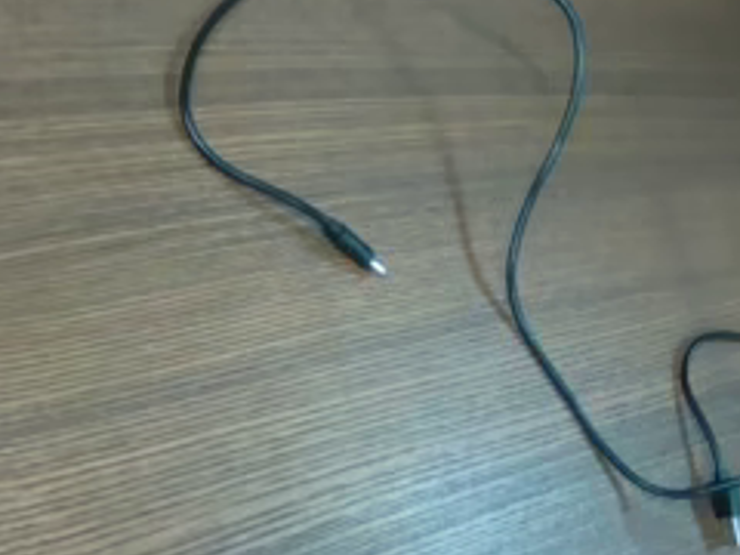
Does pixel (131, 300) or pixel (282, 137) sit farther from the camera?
Pixel (282, 137).

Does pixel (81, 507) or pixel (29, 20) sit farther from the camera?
Pixel (29, 20).

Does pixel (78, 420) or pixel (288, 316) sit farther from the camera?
Pixel (288, 316).

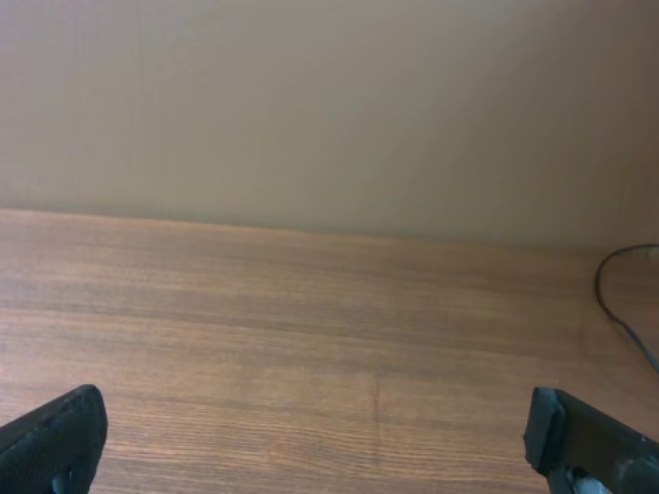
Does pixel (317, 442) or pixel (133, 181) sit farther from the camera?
Pixel (133, 181).

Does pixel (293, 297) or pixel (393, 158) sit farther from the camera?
Pixel (393, 158).

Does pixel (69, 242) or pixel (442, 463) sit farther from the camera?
Pixel (69, 242).

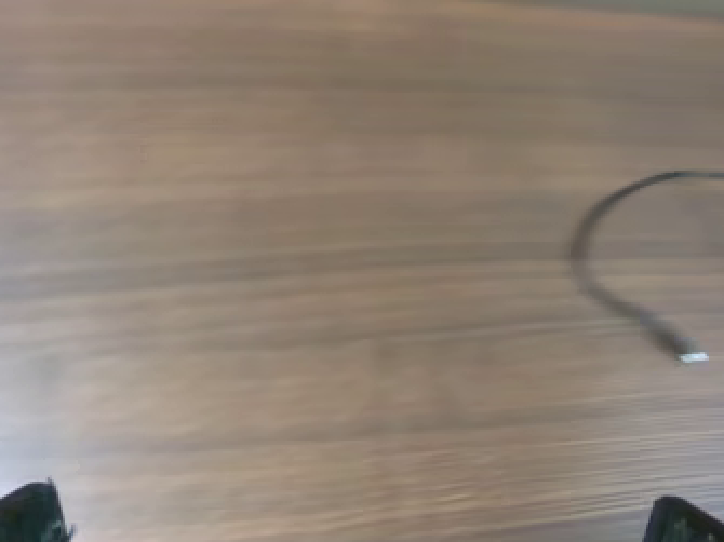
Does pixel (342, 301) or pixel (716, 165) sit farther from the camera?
Pixel (716, 165).

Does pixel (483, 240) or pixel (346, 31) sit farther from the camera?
Pixel (346, 31).

